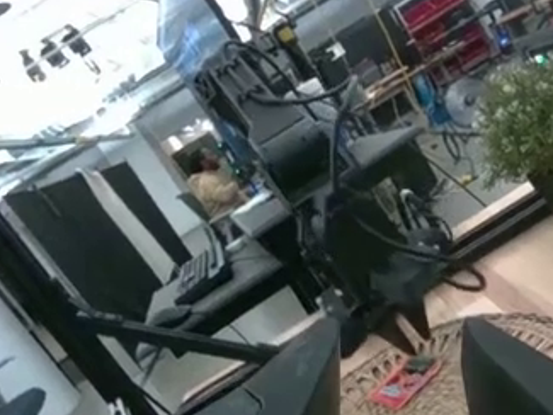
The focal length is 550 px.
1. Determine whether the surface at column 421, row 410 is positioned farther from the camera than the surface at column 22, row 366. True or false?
false
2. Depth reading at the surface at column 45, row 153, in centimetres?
430.0 cm
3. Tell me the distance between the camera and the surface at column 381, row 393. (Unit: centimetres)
59.0 cm
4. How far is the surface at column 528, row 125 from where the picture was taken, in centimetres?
64.8 cm
